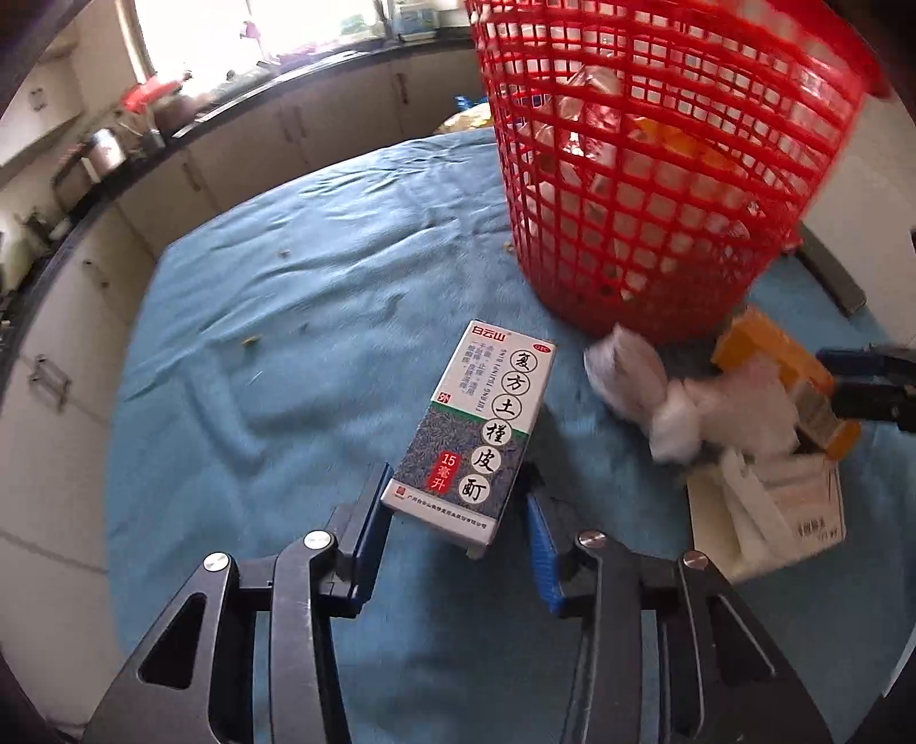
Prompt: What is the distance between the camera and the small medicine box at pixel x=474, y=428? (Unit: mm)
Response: The small medicine box at pixel x=474, y=428 sits about 105 millimeters away.

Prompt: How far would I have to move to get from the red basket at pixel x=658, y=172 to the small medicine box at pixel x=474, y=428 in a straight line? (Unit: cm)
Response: The distance is about 9.7 centimeters.

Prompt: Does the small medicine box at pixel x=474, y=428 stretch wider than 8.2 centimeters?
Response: Nope

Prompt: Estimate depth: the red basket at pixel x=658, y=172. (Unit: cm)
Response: About 7.7 centimeters from the camera.

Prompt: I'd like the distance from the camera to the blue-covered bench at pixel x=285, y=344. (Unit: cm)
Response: 18.2 centimeters.

